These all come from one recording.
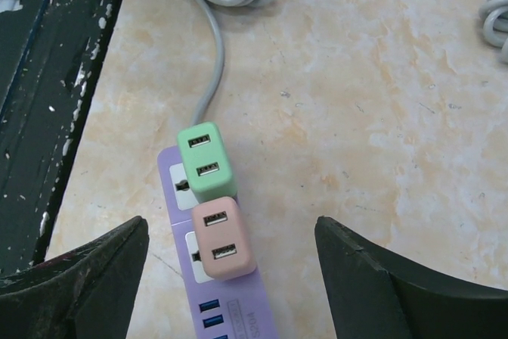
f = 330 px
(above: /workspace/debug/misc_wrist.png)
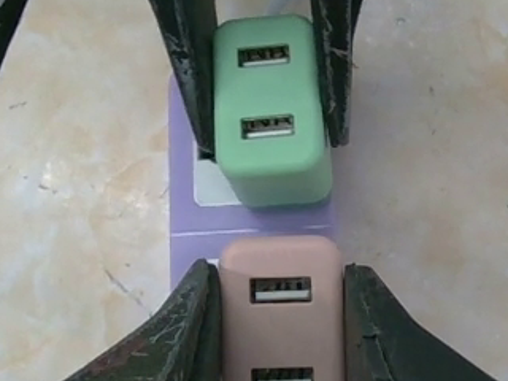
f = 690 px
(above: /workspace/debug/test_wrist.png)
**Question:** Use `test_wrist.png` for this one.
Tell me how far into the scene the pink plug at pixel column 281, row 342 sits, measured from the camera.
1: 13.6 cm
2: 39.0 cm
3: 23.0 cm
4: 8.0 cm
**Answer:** 1

